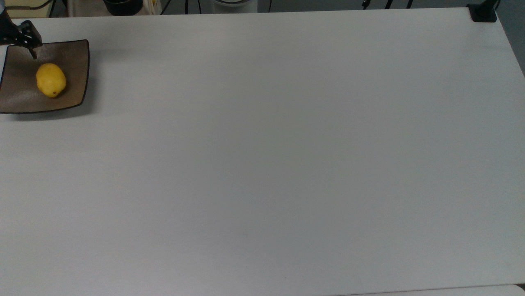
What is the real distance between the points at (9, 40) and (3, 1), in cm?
10.1
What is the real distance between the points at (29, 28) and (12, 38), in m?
0.044
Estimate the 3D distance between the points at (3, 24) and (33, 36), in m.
0.072
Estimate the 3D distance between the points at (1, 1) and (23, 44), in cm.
12.6
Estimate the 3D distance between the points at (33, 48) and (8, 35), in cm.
6.0
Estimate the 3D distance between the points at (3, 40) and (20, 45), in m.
0.036
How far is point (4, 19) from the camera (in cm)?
74.9
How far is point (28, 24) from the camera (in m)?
0.803
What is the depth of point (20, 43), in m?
0.820
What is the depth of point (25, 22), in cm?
80.3
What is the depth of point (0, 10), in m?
0.720
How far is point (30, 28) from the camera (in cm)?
80.3
